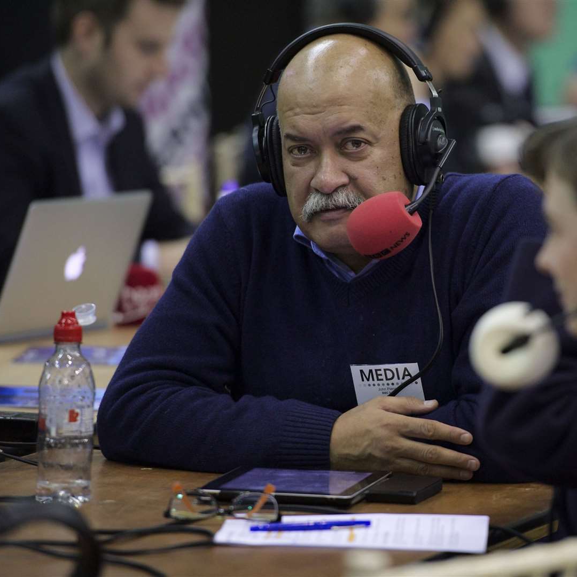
depth from camera for the blue pen
167 centimeters
How far does the camera sit from the black tablet?
177 centimeters
Given the blue printed card on table @ x=85, y=350 and the microphone cable @ x=435, y=299, return the one farther from the camera.
The blue printed card on table
Depth-wise, the plastic water bottle or the surface at x=75, y=209: which comes first?
The plastic water bottle
